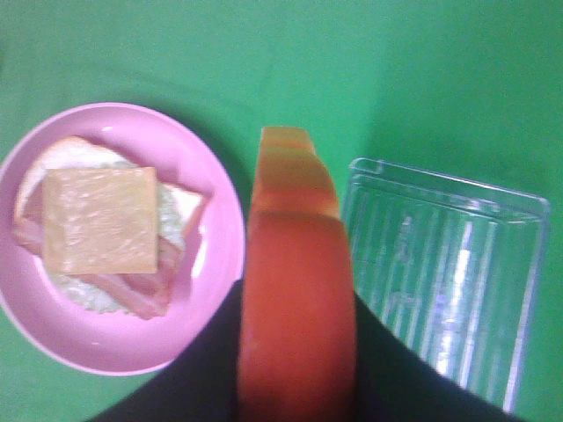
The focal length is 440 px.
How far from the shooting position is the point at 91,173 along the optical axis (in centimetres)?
34.9

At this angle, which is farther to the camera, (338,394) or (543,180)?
(543,180)

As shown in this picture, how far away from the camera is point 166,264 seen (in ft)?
1.10

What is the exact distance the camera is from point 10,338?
380mm

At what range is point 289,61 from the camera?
1.195 ft

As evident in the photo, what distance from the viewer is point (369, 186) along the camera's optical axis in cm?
35.1

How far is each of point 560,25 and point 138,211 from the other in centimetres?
35.9

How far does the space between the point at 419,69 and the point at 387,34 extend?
0.126 ft

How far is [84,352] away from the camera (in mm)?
348

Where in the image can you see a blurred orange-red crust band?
[297, 300]

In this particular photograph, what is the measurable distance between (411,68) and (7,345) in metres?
0.41

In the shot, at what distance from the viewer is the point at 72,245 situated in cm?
34.3

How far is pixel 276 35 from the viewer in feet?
1.20

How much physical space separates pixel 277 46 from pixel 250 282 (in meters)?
0.32

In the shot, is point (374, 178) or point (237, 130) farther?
point (237, 130)

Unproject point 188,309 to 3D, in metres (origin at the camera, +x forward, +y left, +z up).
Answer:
(0.356, 0.075, -0.092)

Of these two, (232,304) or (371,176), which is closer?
(232,304)

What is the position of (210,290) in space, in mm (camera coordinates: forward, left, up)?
(354, 57, -76)
